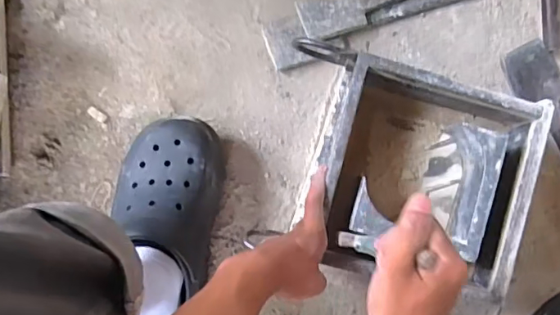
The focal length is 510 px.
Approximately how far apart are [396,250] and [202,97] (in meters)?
0.41

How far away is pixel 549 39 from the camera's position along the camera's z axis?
648mm

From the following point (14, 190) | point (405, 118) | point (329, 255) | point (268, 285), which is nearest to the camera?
point (268, 285)

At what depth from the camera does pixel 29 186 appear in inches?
26.62

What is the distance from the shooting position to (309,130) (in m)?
0.67

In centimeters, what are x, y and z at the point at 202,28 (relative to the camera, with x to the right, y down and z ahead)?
(-9.2, -16.2, 68.8)

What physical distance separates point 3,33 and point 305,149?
38.1 cm

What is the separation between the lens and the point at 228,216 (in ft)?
2.19

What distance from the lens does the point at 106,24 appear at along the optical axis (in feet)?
2.26

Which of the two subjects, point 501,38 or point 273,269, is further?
point 501,38

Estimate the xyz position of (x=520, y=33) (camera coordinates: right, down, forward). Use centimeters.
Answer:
(33.3, -17.2, 67.2)

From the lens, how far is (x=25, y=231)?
0.37m

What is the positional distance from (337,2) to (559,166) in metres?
0.37

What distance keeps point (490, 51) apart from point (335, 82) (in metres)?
0.22

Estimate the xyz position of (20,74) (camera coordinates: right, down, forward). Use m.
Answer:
(-0.307, -0.098, 0.689)

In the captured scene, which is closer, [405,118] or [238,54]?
[405,118]

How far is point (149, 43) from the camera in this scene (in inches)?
27.00

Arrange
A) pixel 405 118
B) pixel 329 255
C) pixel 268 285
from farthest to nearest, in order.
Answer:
pixel 405 118 > pixel 329 255 > pixel 268 285

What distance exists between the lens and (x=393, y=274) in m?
0.34

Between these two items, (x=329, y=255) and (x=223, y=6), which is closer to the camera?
(x=329, y=255)

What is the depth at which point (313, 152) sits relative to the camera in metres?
0.66

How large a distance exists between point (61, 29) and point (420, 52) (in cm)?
44.9

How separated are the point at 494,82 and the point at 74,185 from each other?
0.56m
